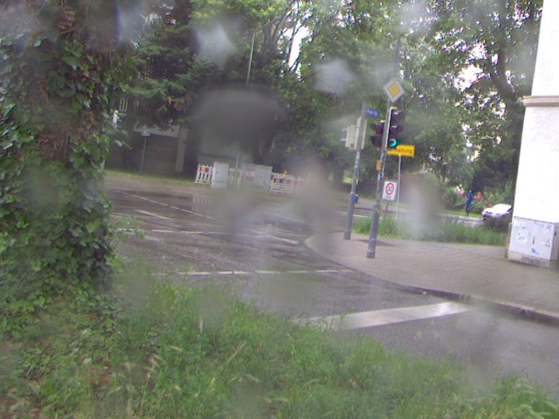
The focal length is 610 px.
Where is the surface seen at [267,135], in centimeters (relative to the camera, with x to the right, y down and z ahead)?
(-71, -478, 4093)

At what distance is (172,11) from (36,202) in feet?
111

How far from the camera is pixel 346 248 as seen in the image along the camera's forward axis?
1451 centimetres

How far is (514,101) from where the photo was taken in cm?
2129

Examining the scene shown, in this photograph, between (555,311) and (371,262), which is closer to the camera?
(555,311)

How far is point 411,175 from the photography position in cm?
5375

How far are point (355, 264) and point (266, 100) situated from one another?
24070 mm

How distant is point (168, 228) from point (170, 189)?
16983mm

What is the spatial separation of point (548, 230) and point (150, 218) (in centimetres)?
932

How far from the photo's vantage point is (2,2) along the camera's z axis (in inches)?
1279

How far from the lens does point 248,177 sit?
3356 centimetres

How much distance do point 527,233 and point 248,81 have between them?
73.0 feet

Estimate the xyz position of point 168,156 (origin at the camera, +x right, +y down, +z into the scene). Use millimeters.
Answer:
(-8519, -4076, 50202)

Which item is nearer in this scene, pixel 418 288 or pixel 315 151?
pixel 418 288

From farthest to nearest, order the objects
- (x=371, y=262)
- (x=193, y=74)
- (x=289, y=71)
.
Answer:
(x=289, y=71) → (x=193, y=74) → (x=371, y=262)

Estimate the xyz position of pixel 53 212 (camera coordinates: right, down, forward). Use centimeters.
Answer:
(-153, 1, 456)

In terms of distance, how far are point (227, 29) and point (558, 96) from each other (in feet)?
74.0

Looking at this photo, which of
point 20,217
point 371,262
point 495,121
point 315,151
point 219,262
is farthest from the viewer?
point 315,151

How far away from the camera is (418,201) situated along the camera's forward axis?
43280 mm

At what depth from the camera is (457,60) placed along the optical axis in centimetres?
2054

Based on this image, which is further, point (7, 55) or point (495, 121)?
point (7, 55)

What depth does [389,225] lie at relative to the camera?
1825 centimetres

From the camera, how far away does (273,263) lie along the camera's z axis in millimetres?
10747
